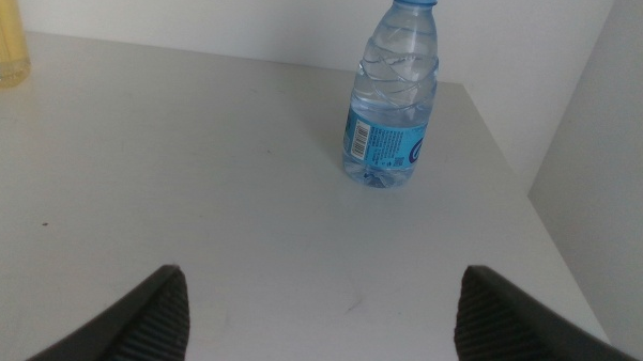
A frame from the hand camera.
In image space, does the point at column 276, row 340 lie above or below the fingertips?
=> Below
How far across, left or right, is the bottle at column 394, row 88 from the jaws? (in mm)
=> Right 63 millimetres
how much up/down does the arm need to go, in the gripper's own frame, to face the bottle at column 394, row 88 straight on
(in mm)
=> Up 1 millimetre
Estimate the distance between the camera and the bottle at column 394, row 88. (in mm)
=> 366 millimetres
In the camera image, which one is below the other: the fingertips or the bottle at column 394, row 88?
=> The fingertips
